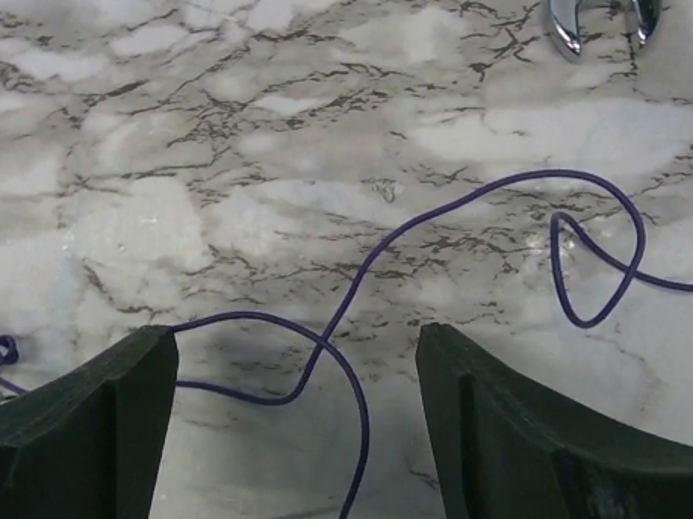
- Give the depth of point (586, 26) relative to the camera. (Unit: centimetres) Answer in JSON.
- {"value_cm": 16.6}
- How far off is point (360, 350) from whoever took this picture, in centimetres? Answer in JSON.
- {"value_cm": 16.7}
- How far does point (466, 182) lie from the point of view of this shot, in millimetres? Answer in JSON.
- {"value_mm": 167}
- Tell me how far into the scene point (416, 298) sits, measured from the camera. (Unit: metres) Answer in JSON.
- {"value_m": 0.167}
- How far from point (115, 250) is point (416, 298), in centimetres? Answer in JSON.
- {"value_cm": 9.1}
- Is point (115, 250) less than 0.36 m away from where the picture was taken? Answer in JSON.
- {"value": true}
